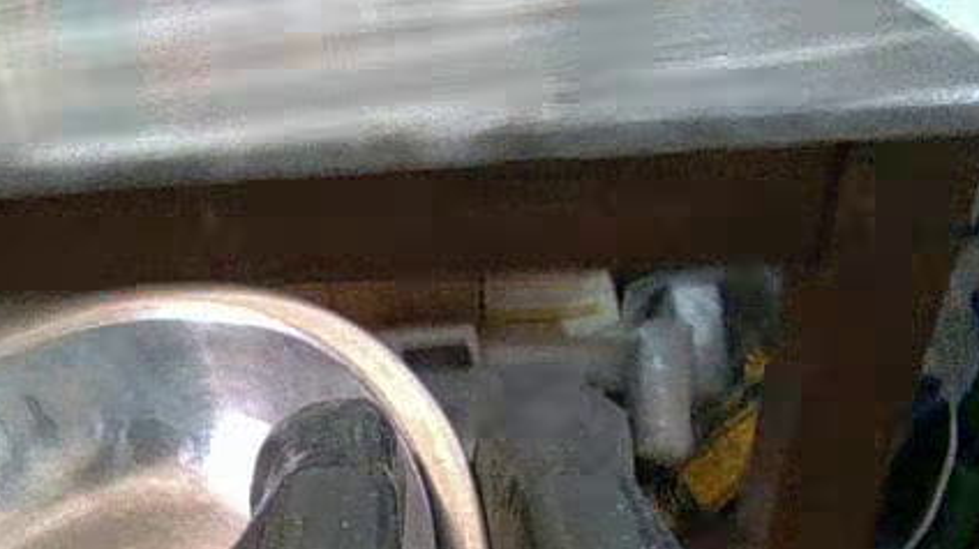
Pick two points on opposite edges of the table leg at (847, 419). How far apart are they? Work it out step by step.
Real size ~ 7.2 cm
Edge pixels: (765, 397), (895, 432)
Size in pixels = sqrt((895 - 765)**2 + (432 - 397)**2) = 135 px
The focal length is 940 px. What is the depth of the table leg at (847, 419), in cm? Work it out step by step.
Distance = focal length * real size / size in pixels = 940 * 7.2 / 135 = 50.1 cm
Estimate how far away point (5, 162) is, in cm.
44.0
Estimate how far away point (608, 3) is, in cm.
54.2
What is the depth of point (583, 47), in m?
0.477
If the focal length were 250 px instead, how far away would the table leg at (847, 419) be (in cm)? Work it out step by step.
Distance = focal length * real size / size in pixels = 250 * 7.2 / 135 = 13.3 cm
